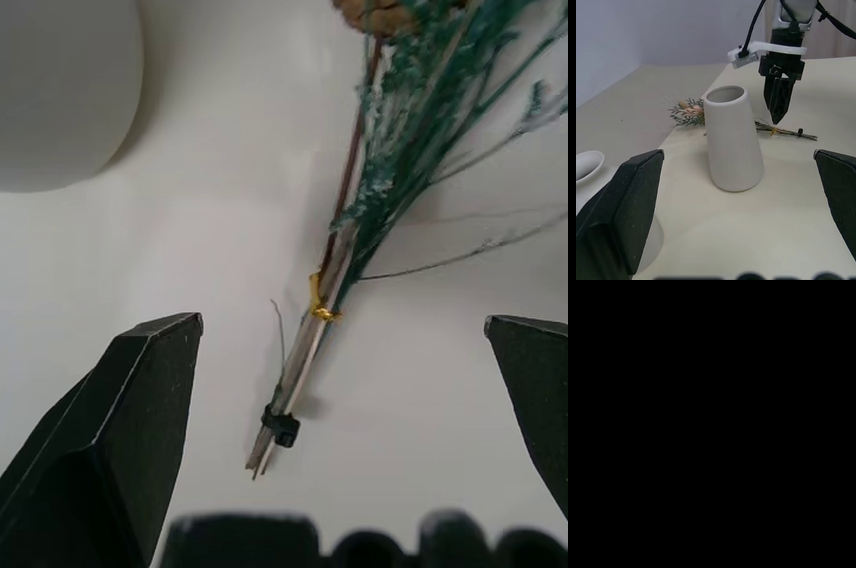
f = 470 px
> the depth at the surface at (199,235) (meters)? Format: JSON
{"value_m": 0.157}
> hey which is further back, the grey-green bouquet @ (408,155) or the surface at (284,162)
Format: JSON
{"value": "surface at (284,162)"}
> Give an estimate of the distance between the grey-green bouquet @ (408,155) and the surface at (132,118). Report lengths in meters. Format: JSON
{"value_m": 0.082}
